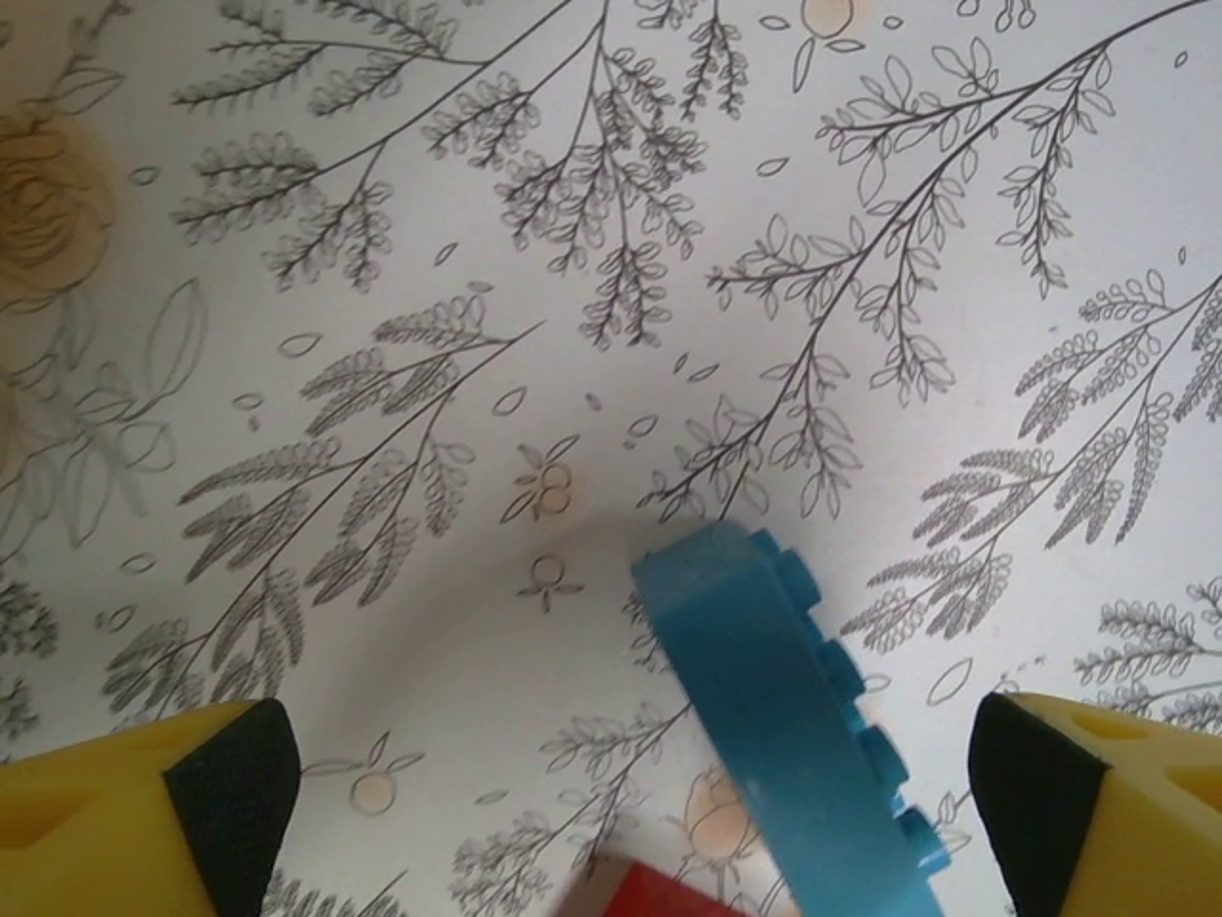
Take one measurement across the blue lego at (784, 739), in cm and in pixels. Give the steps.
True size ≈ 2.1 cm
Edges: (727, 768), (854, 705)
Size in the image = √((854 − 727)² + (768 − 705)²) = 142 px
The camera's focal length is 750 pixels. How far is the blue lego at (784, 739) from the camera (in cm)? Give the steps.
Distance from the camera = focal length × true size ÷ size in the image = 750 × 2.1 ÷ 142 = 11.1 cm
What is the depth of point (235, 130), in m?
0.122
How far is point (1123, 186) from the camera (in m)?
0.132
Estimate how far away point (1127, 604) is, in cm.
14.0
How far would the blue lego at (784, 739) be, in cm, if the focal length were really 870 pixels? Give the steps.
Distance from the camera = focal length × true size ÷ size in the image = 870 × 2.1 ÷ 142 = 12.9 cm
